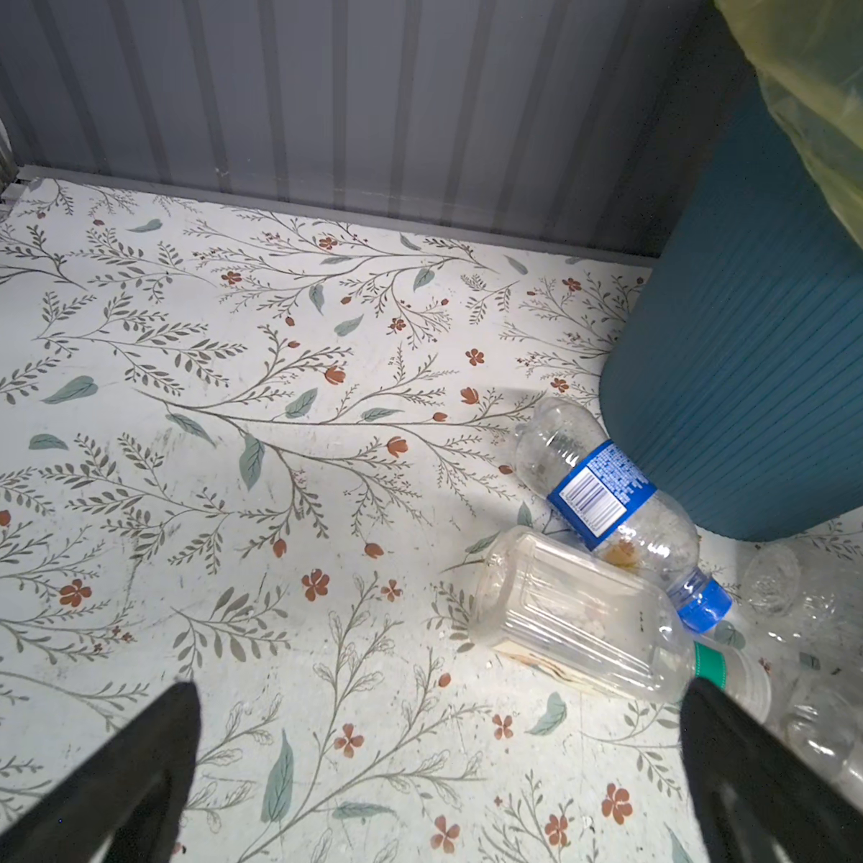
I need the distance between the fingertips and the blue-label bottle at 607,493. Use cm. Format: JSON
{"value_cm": 22.0}
